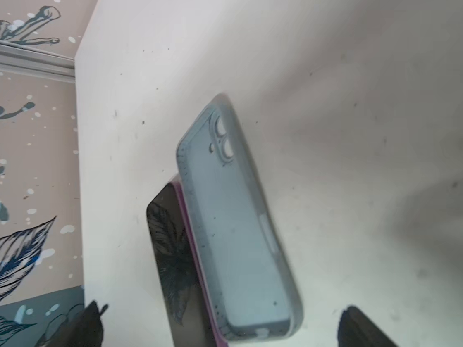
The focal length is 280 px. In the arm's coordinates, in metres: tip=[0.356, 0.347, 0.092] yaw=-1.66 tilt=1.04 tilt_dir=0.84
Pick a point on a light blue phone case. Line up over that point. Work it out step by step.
Light blue phone case: pixel (256, 305)
Going straight down, the gripper lands at: (338, 276)
Gap right in the image ≈ -0.057 m
Gap up in the image ≈ -0.031 m
Image right, in the arm's axes = (cos(yaw), sin(yaw)) = (cos(-1.66), sin(-1.66)) = (-0.089, -0.996)
Image up, in the arm's axes = (-sin(yaw), cos(yaw)) = (0.996, -0.089)
Move = gap right × image right + gap up × image up = -0.057 × (-0.089, -0.996) + (-0.031) × (0.996, -0.089) = (-0.026, 0.060) m
Target = tip + move = (0.356, 0.347) + (-0.026, 0.060) = (0.330, 0.407) m
Length of the move = √((-0.026)² + 0.060²) = 0.065 m
Already lined up (within 0.02 m)? 0.065 ≥ 0.02, so no
